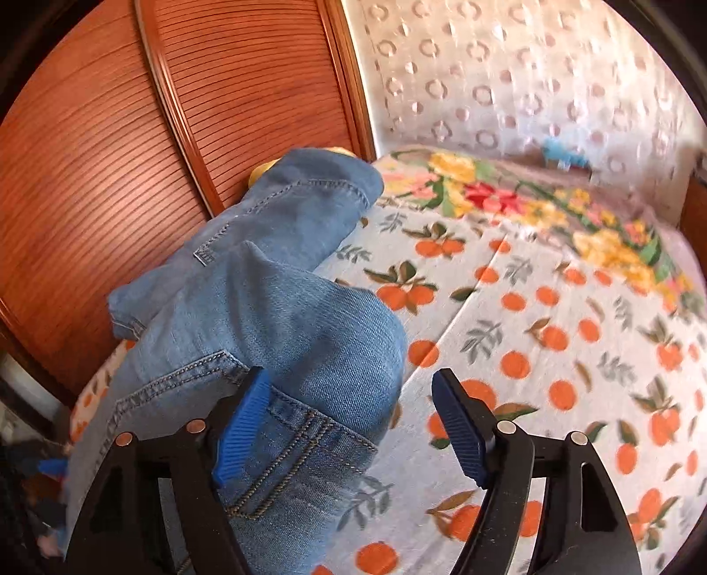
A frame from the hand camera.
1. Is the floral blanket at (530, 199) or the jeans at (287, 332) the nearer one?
The jeans.
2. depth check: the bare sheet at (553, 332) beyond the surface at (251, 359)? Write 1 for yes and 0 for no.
1
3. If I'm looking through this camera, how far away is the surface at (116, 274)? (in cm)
47.6 centimetres from the camera.
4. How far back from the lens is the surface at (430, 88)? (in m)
That's 1.385 metres.
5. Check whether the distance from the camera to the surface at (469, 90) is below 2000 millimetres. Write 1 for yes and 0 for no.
1
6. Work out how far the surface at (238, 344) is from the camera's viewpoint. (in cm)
13.7 centimetres from the camera.
